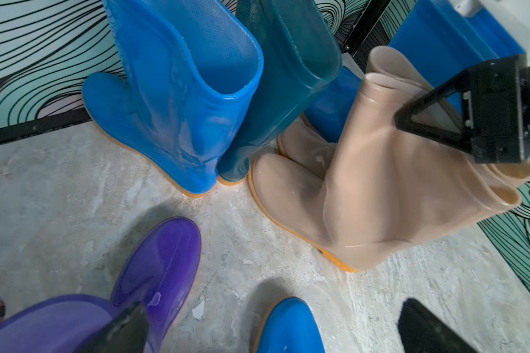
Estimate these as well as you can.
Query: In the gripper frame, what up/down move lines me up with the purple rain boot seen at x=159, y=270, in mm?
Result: down: 154 mm
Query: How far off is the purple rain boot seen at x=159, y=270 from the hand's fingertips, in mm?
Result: 254 mm
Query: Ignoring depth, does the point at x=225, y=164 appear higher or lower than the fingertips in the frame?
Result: higher
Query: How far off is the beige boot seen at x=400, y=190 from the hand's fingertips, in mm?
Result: 229 mm
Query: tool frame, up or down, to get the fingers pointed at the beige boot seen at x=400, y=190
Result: down
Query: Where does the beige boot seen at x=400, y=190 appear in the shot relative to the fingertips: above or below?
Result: above
